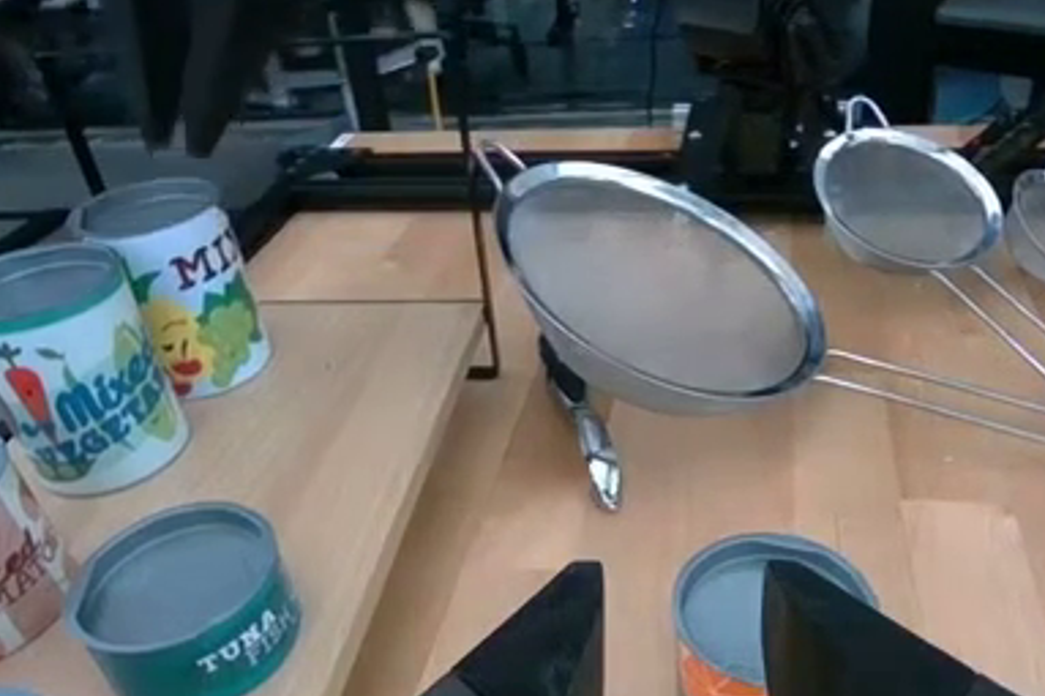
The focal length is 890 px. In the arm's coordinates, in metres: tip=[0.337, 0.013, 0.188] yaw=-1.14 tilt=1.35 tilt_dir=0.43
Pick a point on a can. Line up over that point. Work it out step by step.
Can: at (39, 309)
Spot straight below the gripper: below the picture
Gap right in the picture ≈ -0.219 m
Gap up in the picture ≈ 0.220 m
Picture right, in the arm's axes = (cos(yaw), sin(yaw)) = (cos(-1.14), sin(-1.14)) = (0.418, -0.909)
Picture up, in the arm's axes = (-sin(yaw), cos(yaw)) = (0.909, 0.418)
Move = gap right * picture right + gap up * picture up = -0.219 * (0.418, -0.909) + 0.220 * (0.909, 0.418) = (0.108, 0.291) m
New position = tip + move = (0.337, 0.013) + (0.108, 0.291) = (0.445, 0.304) m
Length of the move = sqrt(0.108^2 + 0.291^2) = 0.310 m
Lined up before moving (within 0.02 m)? 0.310 >= 0.02, so no
